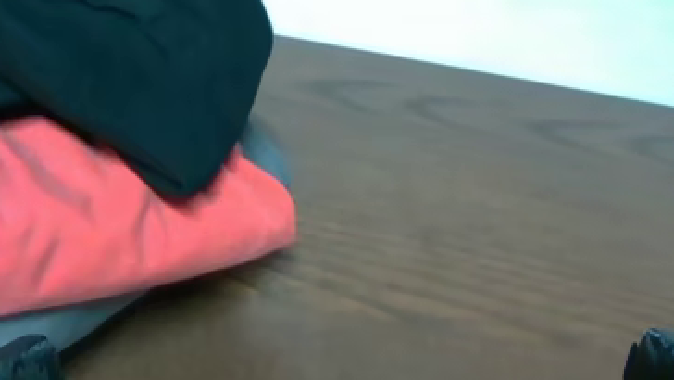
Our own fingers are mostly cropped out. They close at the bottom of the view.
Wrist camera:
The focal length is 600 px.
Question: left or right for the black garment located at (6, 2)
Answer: left

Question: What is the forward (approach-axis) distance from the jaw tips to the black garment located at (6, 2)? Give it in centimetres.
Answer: 15.9

